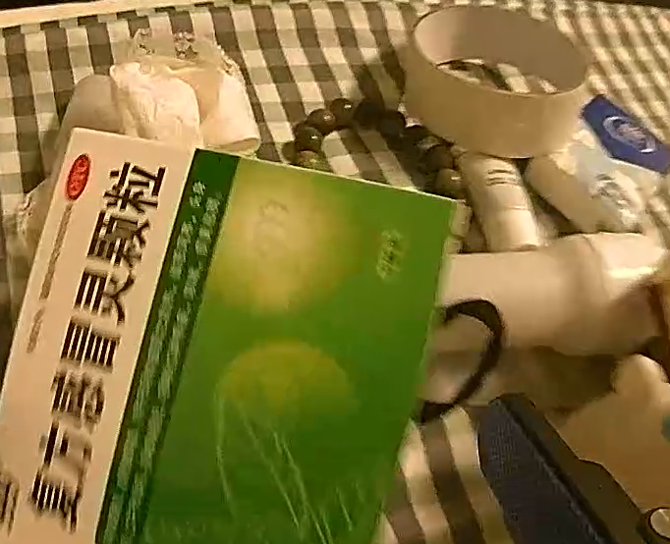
**Question:** Please report the distance between the lens and point 231,477.
**Answer:** Around 95 mm.

**Question:** Tell me the distance from the viewpoint to point 112,534.
**Answer:** Somewhere near 94 mm.

**Question:** I need the actual distance from point 542,24 to point 81,249, not the on-screen one.
**Answer:** Approximately 231 mm.

**Question:** Say the depth of point 458,304.
**Answer:** Estimated at 178 mm.

**Question:** How far off is point 172,362 from whoever took this picture?
**Answer:** Maybe 97 mm.

**Question:** how far away is point 274,86 from the camera in this shot
**Answer:** It's roughly 243 mm from the lens.

**Question:** distance from camera to point 542,24?
**Answer:** It's roughly 248 mm from the lens.

